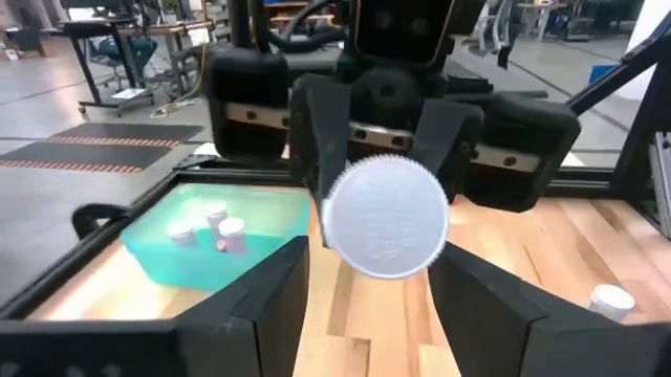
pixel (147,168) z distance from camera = 254.9 cm.
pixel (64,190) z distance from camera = 230.1 cm.
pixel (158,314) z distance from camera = 34.9 cm.
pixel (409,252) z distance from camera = 7.3 cm.
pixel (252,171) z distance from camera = 59.6 cm.
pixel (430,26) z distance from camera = 16.7 cm.
